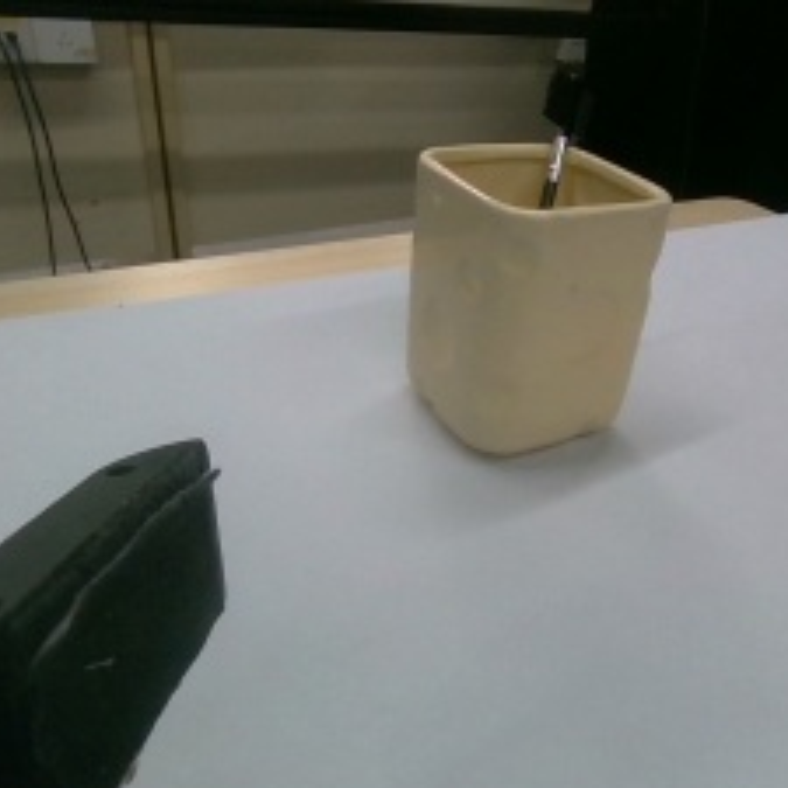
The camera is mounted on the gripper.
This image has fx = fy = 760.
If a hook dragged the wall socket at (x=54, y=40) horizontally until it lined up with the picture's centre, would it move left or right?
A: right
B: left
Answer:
A
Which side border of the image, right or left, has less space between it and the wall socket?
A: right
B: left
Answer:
B
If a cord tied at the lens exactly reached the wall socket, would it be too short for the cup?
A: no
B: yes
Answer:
A
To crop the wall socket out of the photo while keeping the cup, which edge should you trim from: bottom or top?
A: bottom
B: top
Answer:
B
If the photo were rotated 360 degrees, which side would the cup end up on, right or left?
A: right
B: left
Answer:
A
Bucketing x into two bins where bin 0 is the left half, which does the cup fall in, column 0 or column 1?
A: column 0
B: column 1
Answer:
B
